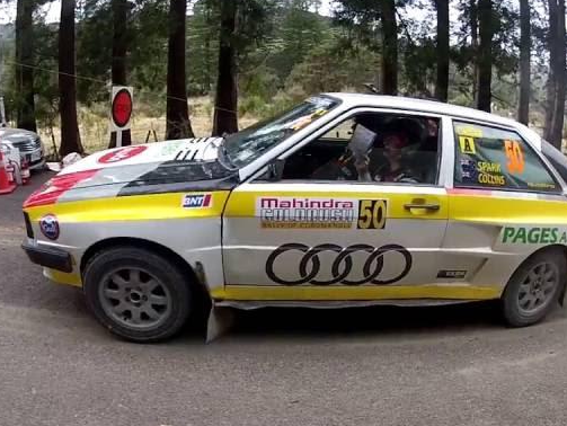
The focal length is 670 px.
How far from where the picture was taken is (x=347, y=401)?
366 cm

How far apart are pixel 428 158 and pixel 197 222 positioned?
1604mm

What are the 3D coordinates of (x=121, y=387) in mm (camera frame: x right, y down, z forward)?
(-904, 971, 3697)

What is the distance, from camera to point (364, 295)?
4.44m

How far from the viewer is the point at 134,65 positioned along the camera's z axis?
16.3m

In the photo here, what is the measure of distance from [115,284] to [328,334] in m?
1.48

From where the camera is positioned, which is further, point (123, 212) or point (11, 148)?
point (11, 148)

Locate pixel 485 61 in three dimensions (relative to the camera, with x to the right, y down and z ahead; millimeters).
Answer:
(4520, -3400, 15267)

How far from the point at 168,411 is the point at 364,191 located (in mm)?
1803

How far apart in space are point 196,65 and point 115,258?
1898 cm

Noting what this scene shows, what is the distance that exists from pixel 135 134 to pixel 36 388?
17779 mm

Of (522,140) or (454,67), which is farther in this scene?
(454,67)

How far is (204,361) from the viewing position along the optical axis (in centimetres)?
407

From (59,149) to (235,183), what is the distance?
12836 millimetres

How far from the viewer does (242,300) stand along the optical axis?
4.32 meters

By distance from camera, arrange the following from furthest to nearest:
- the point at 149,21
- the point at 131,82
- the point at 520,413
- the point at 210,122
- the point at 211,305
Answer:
the point at 210,122
the point at 131,82
the point at 149,21
the point at 211,305
the point at 520,413

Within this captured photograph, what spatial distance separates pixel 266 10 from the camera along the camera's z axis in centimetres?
1417

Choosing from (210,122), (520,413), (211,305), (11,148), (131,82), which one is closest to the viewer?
(520,413)

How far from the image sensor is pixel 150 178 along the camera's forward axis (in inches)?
172

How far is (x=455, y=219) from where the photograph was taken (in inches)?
174

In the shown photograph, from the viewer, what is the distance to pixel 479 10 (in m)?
15.2

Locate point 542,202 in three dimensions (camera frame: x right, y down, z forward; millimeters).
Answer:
(1793, -74, 4720)
